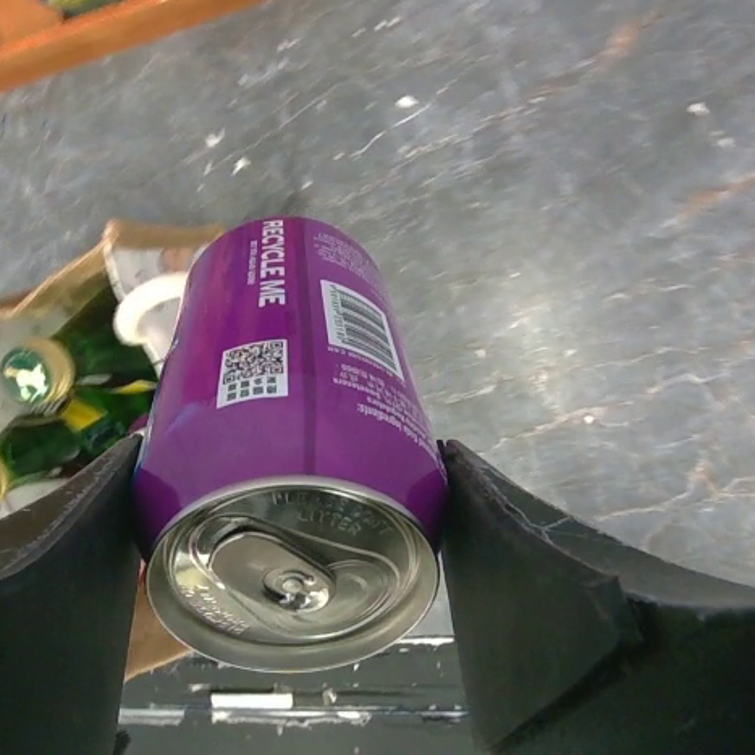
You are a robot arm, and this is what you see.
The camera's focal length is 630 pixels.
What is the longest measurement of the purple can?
11.2 cm.
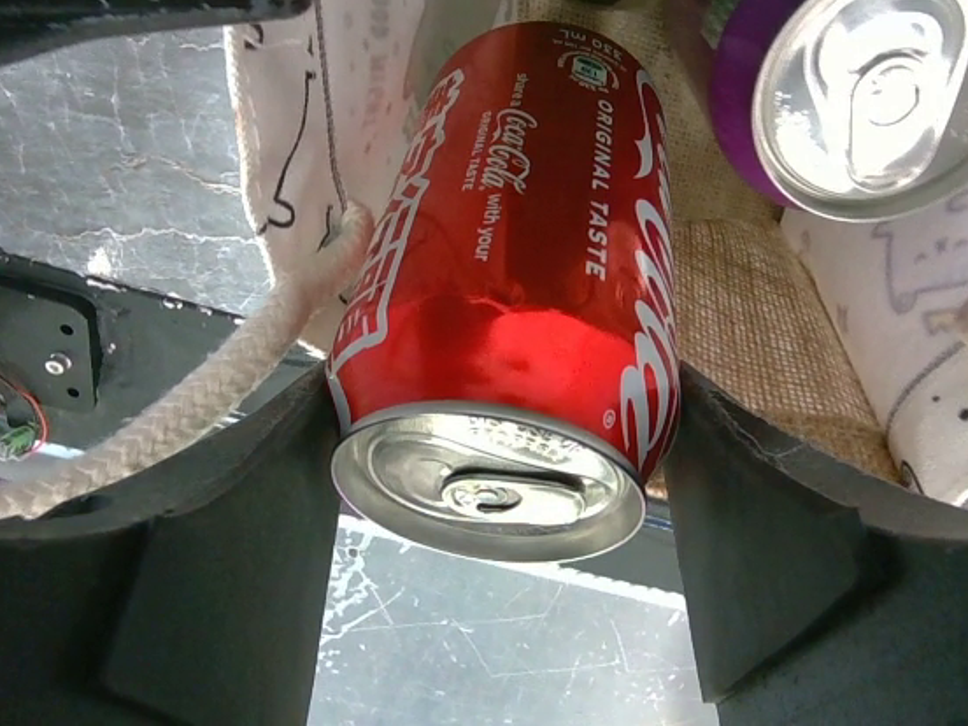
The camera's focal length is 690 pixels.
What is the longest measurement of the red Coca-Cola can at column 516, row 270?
11.6 cm.
